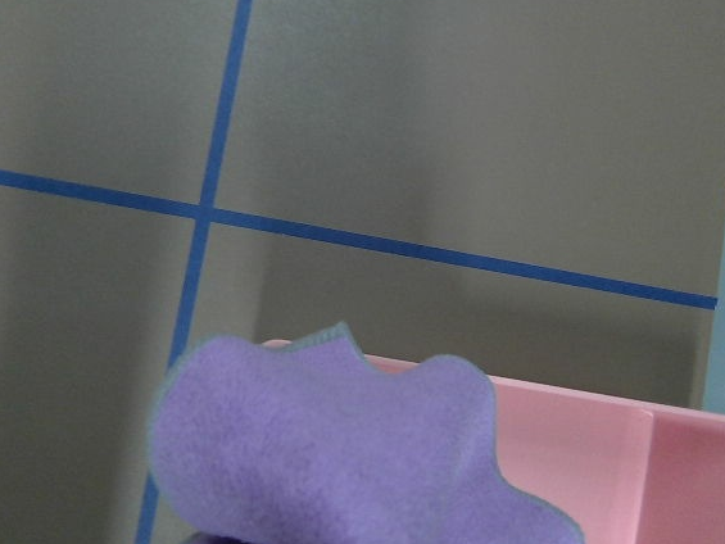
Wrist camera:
(1) How far do you reckon pixel <263, 307> is from pixel <519, 57> in mm? Return JSON.
Solution: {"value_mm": 260}
(2) How far do you reckon pixel <724, 89> is from pixel <721, 28> in mm? Return JSON.
Solution: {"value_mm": 47}
(3) How far do you reckon pixel <661, 538> is from pixel <69, 5> in mm? Return JSON.
Solution: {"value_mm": 527}
(4) Find the distance between pixel <263, 307> and the camera. Measure in mm. Return JSON.
Solution: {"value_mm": 404}
(5) Find the depth of pixel <69, 5>. Measure in mm. Return JSON.
Solution: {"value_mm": 381}
